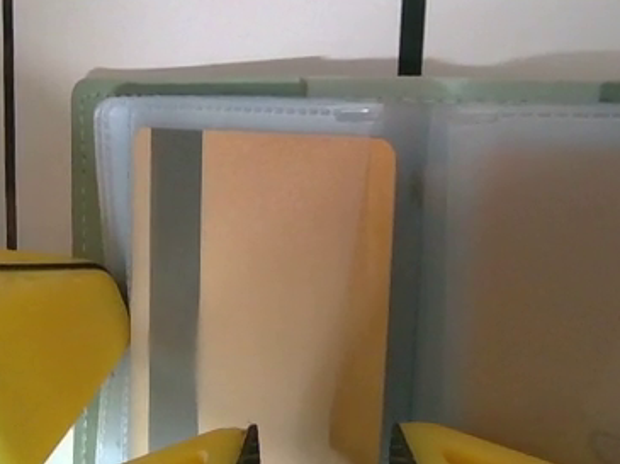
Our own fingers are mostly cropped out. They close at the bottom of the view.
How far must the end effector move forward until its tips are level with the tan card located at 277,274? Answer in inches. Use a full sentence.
The forward distance from the fingertips along the gripper's pointing direction to the tan card located at 277,274 is 1.0 inches.
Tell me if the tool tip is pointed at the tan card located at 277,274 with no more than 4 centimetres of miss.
yes
